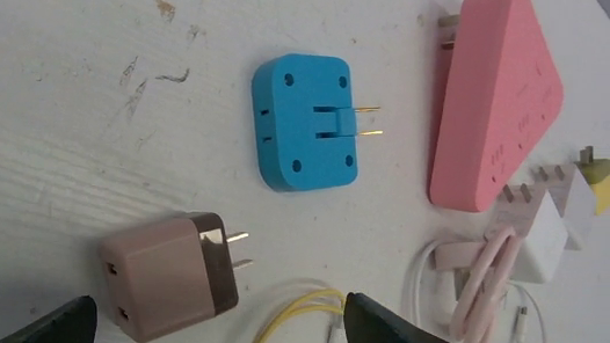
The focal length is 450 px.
(1) When listing objects in order starting from the image's left edge, does the pink USB block at x=506, y=89 come before or after the gripper?
Options: before | after
Solution: after
(2) Mirror the photo across its vertical centre line. From the blue block at x=302, y=92, which way is the pink USB block at x=506, y=89 now, right or left?
Options: left | right
Solution: left
